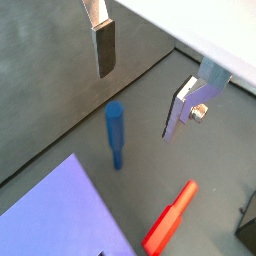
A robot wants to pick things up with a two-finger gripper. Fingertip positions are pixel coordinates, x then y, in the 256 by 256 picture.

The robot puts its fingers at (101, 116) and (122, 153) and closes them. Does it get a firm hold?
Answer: Yes

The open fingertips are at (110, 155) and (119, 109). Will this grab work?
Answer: Yes

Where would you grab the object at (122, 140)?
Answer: [[98, 133], [131, 128]]

